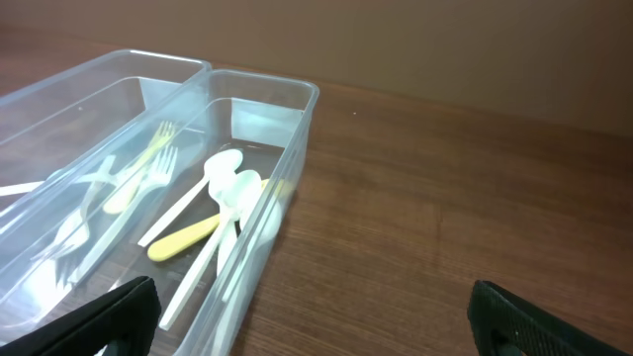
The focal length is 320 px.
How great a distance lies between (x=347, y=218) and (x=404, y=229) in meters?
0.059

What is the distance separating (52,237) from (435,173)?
40.1 cm

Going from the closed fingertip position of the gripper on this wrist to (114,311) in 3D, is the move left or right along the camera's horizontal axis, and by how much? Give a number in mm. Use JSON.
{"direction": "left", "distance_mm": 46}

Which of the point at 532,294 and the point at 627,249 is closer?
the point at 532,294

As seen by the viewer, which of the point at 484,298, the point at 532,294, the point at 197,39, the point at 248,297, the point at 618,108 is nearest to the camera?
the point at 484,298

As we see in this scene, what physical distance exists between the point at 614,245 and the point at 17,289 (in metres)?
0.550

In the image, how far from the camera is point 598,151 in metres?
0.487

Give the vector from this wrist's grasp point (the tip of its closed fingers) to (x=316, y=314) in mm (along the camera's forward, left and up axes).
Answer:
(157, -3, -74)

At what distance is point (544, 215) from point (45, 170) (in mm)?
564

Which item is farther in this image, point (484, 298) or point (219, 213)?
point (219, 213)

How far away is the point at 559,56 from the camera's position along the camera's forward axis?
490mm

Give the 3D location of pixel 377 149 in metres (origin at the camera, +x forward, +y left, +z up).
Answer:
(0.443, -0.088, 0.037)

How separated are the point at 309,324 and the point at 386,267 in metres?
0.090

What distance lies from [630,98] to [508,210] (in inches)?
13.52

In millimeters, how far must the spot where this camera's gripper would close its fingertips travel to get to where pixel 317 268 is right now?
197

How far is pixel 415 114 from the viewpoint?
53.5 cm

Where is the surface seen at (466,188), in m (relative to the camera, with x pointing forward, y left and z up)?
(0.393, -0.188, -0.014)

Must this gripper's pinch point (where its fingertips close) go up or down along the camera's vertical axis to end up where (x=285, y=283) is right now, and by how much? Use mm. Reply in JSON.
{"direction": "down", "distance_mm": 55}

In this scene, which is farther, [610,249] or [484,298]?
[610,249]

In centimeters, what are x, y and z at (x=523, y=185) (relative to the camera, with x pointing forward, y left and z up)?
(40.5, -26.8, -1.1)

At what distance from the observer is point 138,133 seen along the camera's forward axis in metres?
0.302

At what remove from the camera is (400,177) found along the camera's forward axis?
39.8 centimetres

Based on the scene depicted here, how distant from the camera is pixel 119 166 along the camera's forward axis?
0.300 metres

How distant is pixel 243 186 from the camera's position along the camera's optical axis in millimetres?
323

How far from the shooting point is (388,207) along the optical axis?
0.355 meters

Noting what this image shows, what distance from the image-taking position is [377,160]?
423 millimetres

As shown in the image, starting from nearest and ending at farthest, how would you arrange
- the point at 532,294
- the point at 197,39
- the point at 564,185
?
1. the point at 532,294
2. the point at 564,185
3. the point at 197,39
